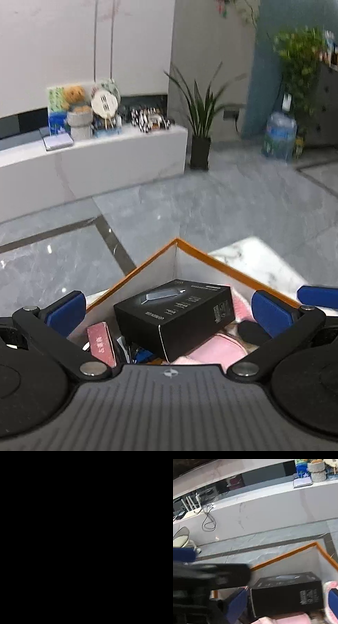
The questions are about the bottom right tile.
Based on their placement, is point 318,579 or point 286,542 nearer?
point 318,579

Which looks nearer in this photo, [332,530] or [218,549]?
[332,530]

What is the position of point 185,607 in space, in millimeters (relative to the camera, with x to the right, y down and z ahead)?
(-34, 29, 75)

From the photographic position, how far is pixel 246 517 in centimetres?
150.7

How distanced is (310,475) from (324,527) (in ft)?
1.581

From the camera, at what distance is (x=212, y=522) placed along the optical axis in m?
1.587

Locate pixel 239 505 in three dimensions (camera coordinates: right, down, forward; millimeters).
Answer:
(-136, -292, 1455)

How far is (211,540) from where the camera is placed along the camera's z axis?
5.581 feet

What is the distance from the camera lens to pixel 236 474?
1584 mm

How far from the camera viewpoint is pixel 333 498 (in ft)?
4.165

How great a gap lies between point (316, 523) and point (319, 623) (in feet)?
4.125

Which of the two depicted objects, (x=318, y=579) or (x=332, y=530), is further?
(x=332, y=530)

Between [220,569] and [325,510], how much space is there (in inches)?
54.13

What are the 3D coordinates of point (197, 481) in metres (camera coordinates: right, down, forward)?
(-0.601, -0.596, 1.667)

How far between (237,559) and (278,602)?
1.121m

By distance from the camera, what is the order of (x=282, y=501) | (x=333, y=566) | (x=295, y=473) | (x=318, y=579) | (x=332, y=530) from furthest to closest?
(x=295, y=473)
(x=282, y=501)
(x=332, y=530)
(x=333, y=566)
(x=318, y=579)

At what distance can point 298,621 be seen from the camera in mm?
217

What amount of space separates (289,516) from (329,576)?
45.33 inches

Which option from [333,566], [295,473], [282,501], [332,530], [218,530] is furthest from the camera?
[218,530]

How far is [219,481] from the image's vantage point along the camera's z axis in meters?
1.648

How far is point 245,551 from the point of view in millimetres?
1397

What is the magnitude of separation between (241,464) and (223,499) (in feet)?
1.258

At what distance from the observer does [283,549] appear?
1.243 m
